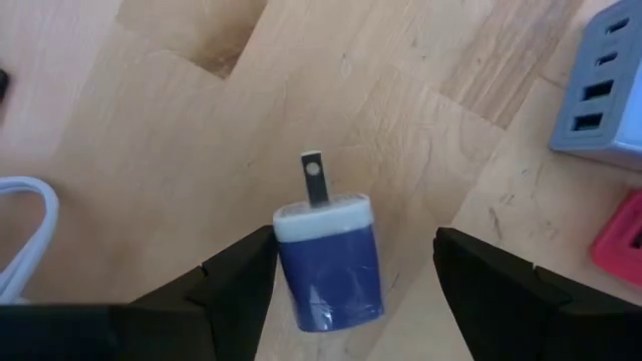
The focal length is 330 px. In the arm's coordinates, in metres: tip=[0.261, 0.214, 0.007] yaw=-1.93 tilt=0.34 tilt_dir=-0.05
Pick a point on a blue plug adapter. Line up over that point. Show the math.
Blue plug adapter: pixel (330, 263)
Where the gripper would land: (354, 238)
Gap right in the picture ≈ -0.007 m
Gap up in the picture ≈ -0.002 m
Picture right, in the arm's axes = (cos(yaw), sin(yaw)) = (cos(-1.93), sin(-1.93)) = (-0.352, -0.936)
Picture up, in the arm's axes = (-sin(yaw), cos(yaw)) = (0.936, -0.352)
Move = gap right * picture right + gap up * picture up = -0.007 * (-0.352, -0.936) + (-0.002) * (0.936, -0.352) = (0.001, 0.007) m
Goal = tip + move = (0.261, 0.214) + (0.001, 0.007) = (0.262, 0.221) m
Length of the move = sqrt(0.001^2 + 0.007^2) = 0.007 m
Lined up before moving (within 0.02 m)? 0.007 < 0.02, so yes
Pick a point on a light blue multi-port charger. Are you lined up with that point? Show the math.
Light blue multi-port charger: pixel (604, 111)
Where the gripper would land: (354, 238)
Gap right in the picture ≈ 0.070 m
Gap up in the picture ≈ 0.040 m
Picture right, in the arm's axes = (cos(yaw), sin(yaw)) = (cos(-1.93), sin(-1.93)) = (-0.352, -0.936)
Picture up, in the arm's axes = (-sin(yaw), cos(yaw)) = (0.936, -0.352)
Move = gap right * picture right + gap up * picture up = 0.070 * (-0.352, -0.936) + 0.040 * (0.936, -0.352) = (0.013, -0.080) m
Goal = tip + move = (0.261, 0.214) + (0.013, -0.080) = (0.274, 0.134) m
Length of the move = sqrt(0.013^2 + (-0.080)^2) = 0.081 m
Lined up (within 0.02 m)? 0.081 >= 0.02, so no
